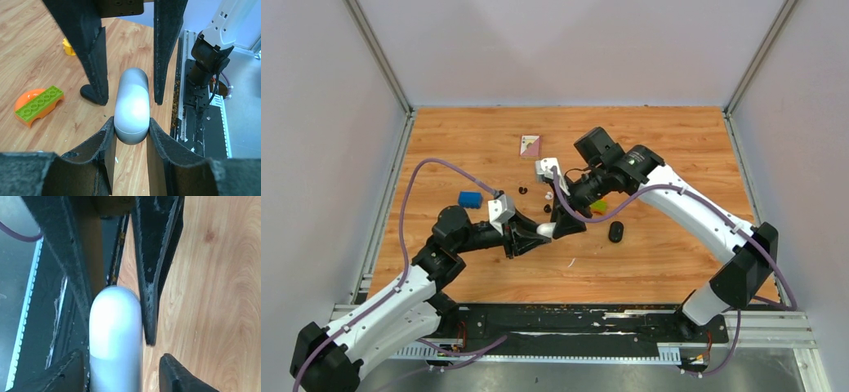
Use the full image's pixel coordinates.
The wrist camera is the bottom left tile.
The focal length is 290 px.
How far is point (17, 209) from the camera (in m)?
0.46
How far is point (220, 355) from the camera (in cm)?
35.9
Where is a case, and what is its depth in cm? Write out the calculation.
Location: (116, 351)
Endpoints: (89, 354), (142, 354)
Size in the image = 142 - 89 = 53 px
True size ≈ 2.5 cm
Distance = focal length · true size / size in the image = 290 · 2.5 / 53 = 13.7 cm
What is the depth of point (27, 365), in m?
0.43
